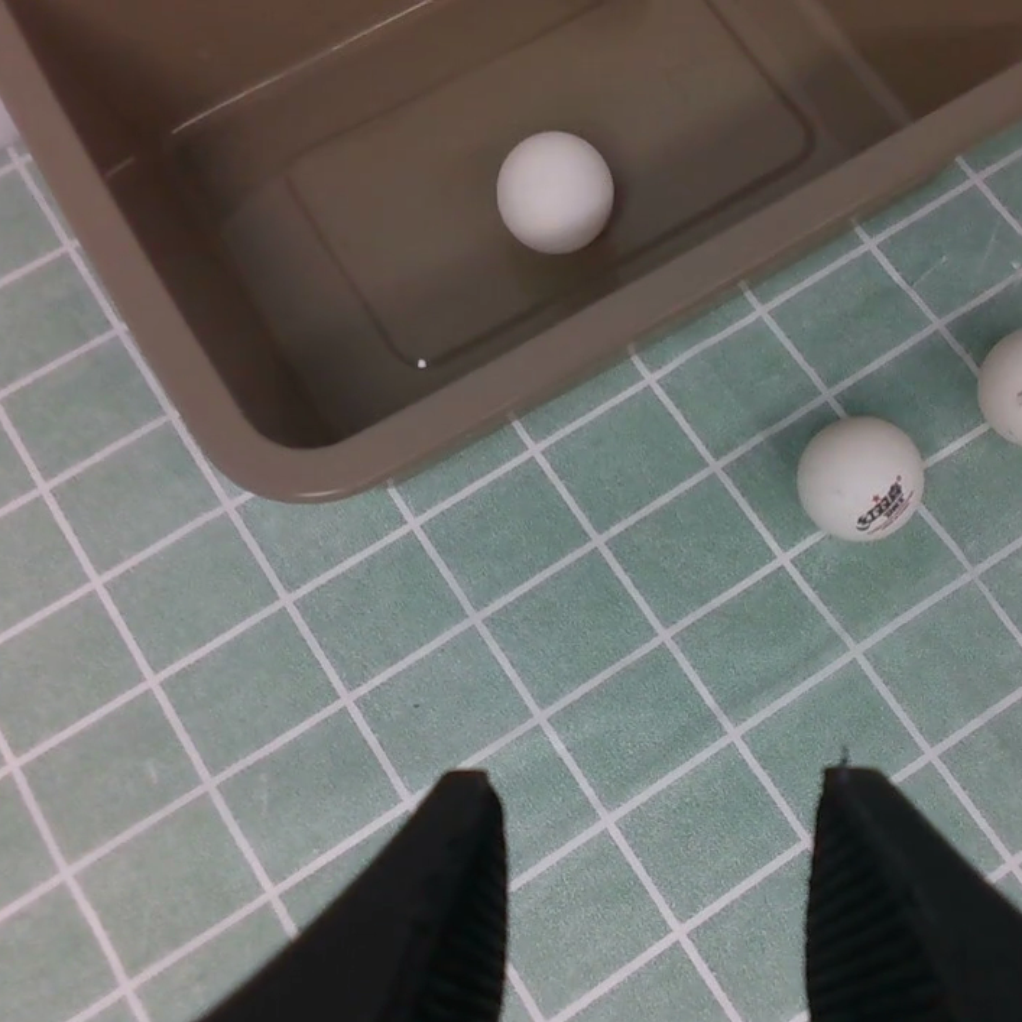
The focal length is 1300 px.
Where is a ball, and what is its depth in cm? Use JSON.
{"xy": [860, 464], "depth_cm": 40.5}
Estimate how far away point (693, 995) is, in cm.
38.7
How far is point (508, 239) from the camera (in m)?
0.472
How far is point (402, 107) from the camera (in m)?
0.492
